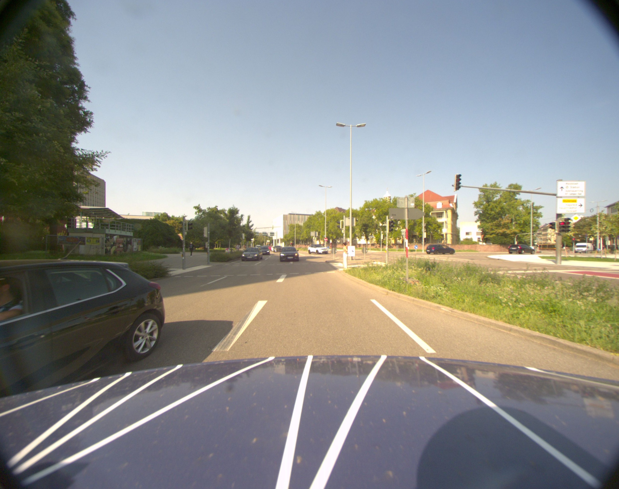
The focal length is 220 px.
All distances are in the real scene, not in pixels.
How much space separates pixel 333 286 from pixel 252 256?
15.2 m

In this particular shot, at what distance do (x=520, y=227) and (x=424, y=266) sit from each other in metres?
80.1

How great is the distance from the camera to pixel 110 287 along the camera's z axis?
9.10 feet

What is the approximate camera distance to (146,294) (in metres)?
3.29

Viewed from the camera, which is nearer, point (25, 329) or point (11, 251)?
point (25, 329)

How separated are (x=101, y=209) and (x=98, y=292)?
70.4 metres

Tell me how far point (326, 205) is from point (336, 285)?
33.0m

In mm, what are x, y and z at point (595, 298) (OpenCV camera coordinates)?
(6668, 1201, 5083)

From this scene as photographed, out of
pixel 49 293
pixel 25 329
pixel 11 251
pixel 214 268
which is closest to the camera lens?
pixel 25 329

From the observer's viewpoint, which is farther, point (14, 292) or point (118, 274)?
point (118, 274)

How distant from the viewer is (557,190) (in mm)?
15751

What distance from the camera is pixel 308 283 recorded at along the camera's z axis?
9.39m

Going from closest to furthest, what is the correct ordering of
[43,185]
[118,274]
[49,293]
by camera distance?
[49,293] < [118,274] < [43,185]

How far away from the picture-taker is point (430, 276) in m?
8.58

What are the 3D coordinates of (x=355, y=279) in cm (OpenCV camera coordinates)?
(190, 139, 913)

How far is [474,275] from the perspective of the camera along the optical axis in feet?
25.0

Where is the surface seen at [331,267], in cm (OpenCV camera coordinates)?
(149, 145, 1554)

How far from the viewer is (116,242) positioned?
19372 mm

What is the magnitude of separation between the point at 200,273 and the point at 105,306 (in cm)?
1221

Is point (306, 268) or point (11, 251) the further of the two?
point (11, 251)

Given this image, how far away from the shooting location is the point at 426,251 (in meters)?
30.1

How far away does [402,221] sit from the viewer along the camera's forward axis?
682 centimetres

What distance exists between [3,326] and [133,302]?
1024 mm
